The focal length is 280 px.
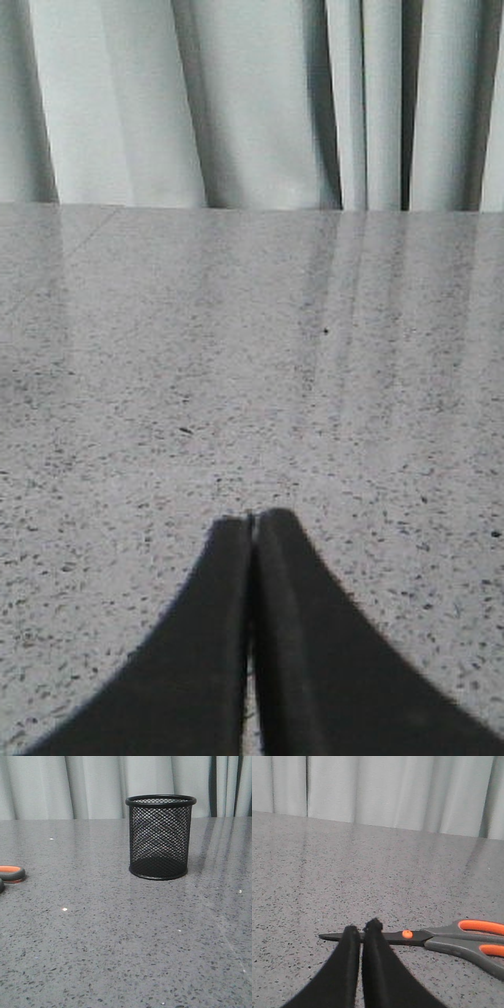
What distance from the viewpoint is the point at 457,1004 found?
0.22m

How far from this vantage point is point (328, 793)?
0.59 meters

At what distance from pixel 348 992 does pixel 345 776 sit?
1.867 feet

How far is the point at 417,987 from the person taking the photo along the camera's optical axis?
75 millimetres

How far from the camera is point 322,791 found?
58.8 centimetres

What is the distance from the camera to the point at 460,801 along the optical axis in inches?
24.58

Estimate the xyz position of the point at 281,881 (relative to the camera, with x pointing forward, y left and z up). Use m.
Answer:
(0.339, 0.117, 0.001)

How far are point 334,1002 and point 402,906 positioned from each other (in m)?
0.27

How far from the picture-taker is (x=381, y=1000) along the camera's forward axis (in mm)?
68

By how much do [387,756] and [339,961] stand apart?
22.88 inches

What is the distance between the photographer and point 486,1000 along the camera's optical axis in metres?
0.22

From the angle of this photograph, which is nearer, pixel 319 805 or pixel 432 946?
pixel 432 946

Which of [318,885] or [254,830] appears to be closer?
[318,885]

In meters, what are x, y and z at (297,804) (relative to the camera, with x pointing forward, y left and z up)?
(0.597, 0.175, 0.167)

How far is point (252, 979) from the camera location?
0.671 feet

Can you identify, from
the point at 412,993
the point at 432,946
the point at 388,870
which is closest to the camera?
the point at 412,993

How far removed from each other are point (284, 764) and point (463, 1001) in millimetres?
536

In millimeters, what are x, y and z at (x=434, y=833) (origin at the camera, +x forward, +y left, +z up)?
(639, -126, 109)

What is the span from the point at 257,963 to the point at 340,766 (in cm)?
46.1

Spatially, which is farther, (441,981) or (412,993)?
(441,981)

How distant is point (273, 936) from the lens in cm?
24.8

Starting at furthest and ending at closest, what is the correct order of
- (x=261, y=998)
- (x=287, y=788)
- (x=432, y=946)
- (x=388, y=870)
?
1. (x=287, y=788)
2. (x=388, y=870)
3. (x=432, y=946)
4. (x=261, y=998)

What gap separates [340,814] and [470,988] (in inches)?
18.63
